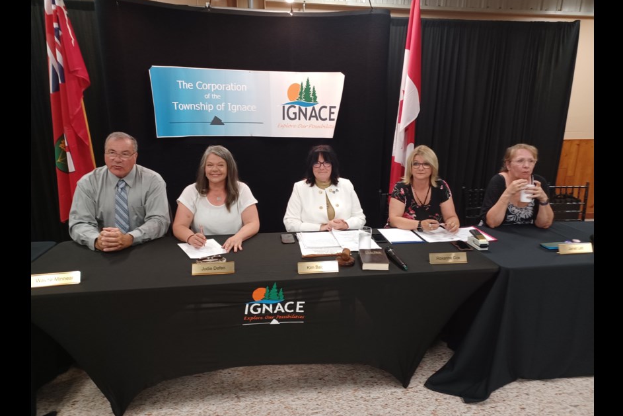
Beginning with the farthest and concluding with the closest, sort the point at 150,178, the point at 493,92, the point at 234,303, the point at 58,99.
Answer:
the point at 493,92, the point at 58,99, the point at 150,178, the point at 234,303

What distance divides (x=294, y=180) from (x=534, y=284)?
228 centimetres

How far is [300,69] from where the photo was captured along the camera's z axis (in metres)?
3.06

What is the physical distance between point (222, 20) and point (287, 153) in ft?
4.22

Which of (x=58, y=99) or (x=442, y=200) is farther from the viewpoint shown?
(x=58, y=99)

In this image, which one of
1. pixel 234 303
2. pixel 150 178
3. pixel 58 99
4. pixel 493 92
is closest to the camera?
pixel 234 303

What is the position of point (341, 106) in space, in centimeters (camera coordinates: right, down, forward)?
(30, -99, 318)

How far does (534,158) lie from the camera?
197cm

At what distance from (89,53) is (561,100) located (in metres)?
4.88

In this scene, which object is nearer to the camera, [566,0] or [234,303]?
[234,303]

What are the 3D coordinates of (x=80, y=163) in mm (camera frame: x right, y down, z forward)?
(-1941, -377, 2726)

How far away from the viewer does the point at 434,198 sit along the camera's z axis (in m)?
2.13

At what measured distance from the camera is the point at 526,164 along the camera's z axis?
1.95 m

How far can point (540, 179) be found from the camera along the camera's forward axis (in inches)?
84.4

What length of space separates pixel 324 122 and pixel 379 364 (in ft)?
7.37

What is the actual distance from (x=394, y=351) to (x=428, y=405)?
0.94ft

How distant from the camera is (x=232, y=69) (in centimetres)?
297

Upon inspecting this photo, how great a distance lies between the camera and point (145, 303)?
1273mm

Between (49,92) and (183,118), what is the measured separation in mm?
1220

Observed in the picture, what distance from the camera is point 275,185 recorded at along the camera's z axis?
3294mm

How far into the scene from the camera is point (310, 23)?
297 cm

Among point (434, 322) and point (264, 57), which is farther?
point (264, 57)

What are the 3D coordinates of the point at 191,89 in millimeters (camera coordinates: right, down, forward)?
(-1071, -1059, 2905)
